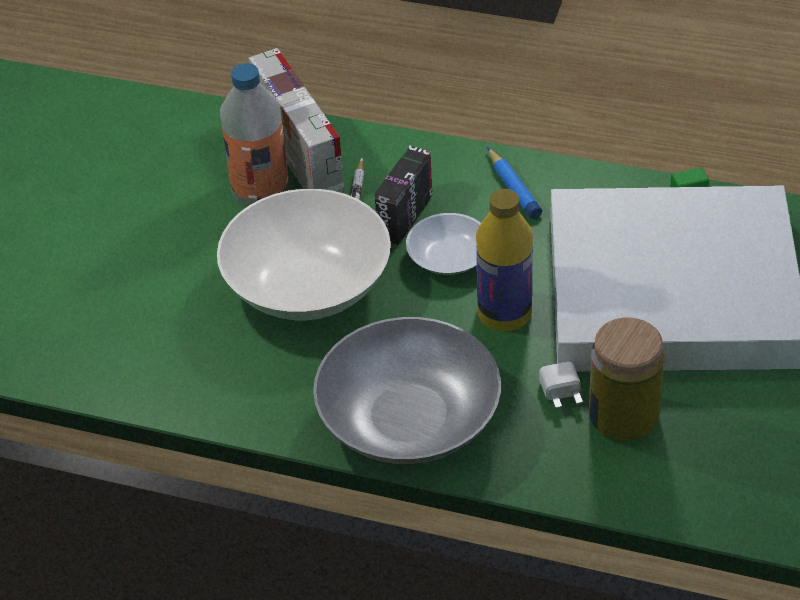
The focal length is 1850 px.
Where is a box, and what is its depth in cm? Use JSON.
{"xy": [405, 192], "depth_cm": 203.4}
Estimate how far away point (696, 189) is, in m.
2.040
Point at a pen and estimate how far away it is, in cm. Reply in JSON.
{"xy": [358, 181], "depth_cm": 212.4}
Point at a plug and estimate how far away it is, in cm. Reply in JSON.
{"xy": [560, 383], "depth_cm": 188.4}
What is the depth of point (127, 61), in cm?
343.9
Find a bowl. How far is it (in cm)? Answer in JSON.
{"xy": [444, 243], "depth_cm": 205.8}
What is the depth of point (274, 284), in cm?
202.6
